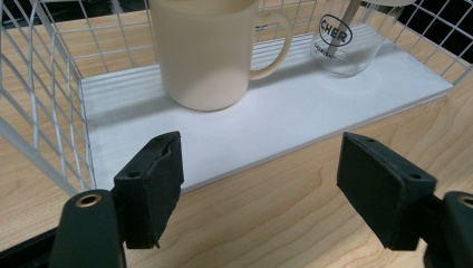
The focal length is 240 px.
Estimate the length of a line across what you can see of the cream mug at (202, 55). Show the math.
Physical size: about 11.0 cm
Edges: (158, 55), (285, 55)
Apparent size = 285 - 158 = 127 px
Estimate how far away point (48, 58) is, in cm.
27.6
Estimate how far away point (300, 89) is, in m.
0.26
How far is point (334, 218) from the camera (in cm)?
19.3
